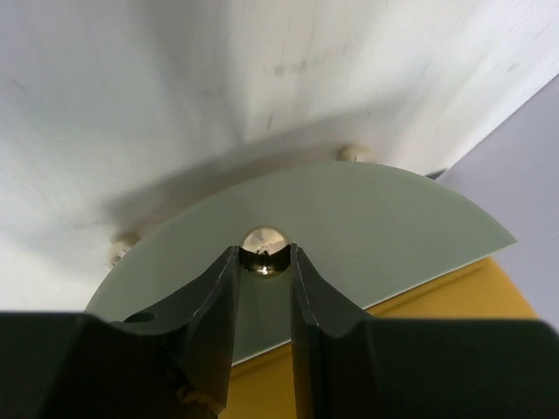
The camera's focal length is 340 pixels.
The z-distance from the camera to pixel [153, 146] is 0.148 meters.
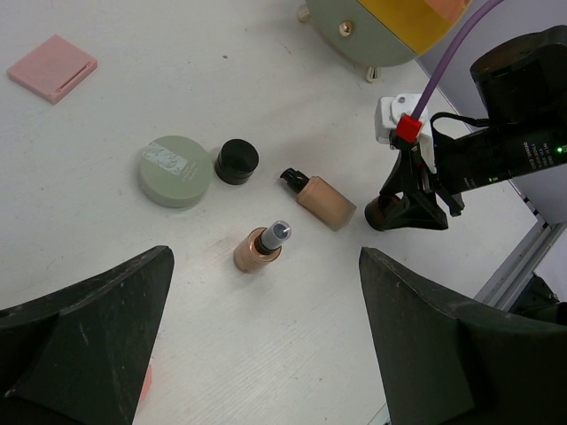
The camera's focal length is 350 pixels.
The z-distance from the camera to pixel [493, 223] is 0.580 meters.
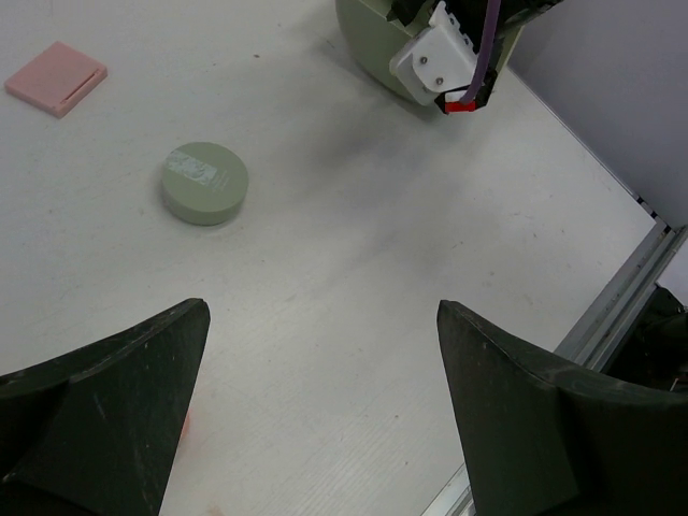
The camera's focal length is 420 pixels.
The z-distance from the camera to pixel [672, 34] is 0.568 meters.
